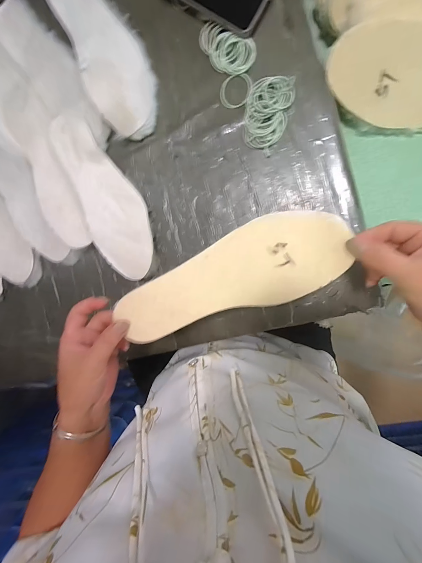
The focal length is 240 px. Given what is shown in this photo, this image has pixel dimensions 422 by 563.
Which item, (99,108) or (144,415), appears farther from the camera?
(99,108)

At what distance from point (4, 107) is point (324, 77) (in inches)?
18.91

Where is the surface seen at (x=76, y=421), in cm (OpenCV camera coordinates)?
(-15.3, 15.9, 27.9)

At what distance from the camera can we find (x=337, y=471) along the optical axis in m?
0.18

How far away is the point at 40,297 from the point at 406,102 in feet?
2.06

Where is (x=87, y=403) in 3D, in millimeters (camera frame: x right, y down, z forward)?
(-140, 139, 279)

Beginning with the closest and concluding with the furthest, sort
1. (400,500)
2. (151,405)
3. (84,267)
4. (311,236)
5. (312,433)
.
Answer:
(400,500), (312,433), (311,236), (151,405), (84,267)

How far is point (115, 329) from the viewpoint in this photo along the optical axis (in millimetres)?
279

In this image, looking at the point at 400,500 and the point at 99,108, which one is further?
the point at 99,108

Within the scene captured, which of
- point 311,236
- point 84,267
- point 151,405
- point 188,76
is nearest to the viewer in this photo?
point 311,236

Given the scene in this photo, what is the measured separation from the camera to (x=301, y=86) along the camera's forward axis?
310 millimetres

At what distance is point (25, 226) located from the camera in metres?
0.42

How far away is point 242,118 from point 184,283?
0.784 ft

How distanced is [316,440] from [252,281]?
15.6cm

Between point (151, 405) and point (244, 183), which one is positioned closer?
point (151, 405)

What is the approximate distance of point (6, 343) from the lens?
504mm

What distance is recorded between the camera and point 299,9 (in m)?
0.30

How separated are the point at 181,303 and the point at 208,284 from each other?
3.9 cm

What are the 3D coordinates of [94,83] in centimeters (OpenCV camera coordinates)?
(-16.6, -28.4, 35.0)

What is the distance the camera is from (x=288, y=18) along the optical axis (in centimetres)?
30.3

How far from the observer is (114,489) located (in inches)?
8.54

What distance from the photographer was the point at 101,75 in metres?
0.35

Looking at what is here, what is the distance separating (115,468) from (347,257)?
308mm
